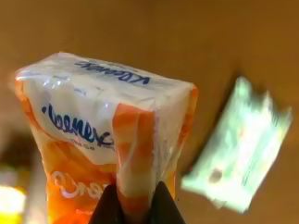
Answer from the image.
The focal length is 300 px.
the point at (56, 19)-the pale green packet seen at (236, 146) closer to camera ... point at (56, 19)
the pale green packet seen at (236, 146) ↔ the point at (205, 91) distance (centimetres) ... 7.4
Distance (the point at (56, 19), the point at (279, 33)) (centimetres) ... 26.4
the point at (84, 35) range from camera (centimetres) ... 30.6
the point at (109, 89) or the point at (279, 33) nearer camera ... point at (109, 89)
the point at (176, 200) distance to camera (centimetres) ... 36.1
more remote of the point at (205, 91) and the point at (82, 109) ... point at (205, 91)
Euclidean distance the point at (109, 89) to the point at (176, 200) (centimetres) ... 30.0
